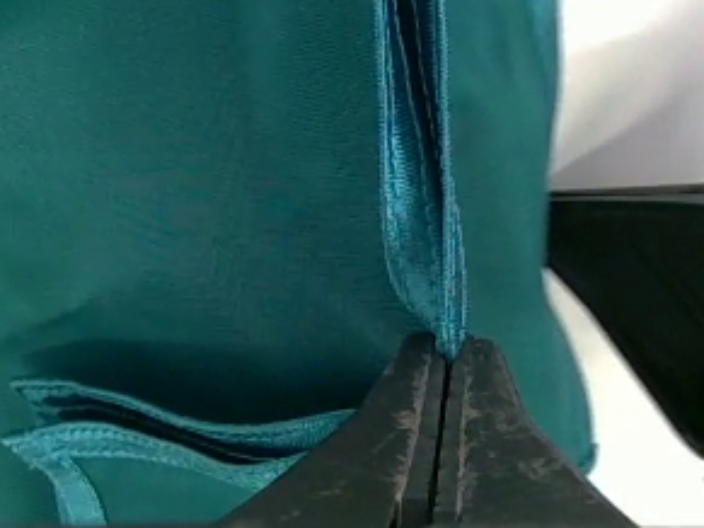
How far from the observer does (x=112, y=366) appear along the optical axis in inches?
7.88

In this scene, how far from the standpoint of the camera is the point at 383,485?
0.286 ft

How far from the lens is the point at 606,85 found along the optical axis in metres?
0.249

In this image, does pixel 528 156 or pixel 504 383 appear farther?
pixel 528 156

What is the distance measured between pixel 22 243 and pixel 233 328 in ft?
0.141

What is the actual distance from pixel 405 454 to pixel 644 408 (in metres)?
0.236

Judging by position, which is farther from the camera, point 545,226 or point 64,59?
point 545,226

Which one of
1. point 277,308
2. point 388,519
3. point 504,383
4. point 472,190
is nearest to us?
point 388,519

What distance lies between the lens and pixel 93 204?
186 millimetres

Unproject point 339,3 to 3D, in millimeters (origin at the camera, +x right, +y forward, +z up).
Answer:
(-2, 173, 47)

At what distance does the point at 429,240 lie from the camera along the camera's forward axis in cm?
15.4

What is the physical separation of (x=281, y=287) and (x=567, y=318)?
4.52 inches

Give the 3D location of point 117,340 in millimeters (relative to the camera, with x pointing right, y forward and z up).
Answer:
(-46, 197, -15)

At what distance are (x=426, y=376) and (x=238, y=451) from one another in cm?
9.8

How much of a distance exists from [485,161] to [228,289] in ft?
0.231

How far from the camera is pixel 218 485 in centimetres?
21.3

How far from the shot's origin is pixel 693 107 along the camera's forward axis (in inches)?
10.44

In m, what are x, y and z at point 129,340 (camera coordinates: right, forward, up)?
(-0.044, 0.198, -0.015)

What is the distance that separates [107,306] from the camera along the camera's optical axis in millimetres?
194

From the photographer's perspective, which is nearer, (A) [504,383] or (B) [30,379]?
(A) [504,383]

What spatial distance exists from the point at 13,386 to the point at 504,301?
0.113m

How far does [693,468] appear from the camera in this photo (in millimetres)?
336

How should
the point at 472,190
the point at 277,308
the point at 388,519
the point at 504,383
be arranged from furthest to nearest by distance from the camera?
1. the point at 472,190
2. the point at 277,308
3. the point at 504,383
4. the point at 388,519
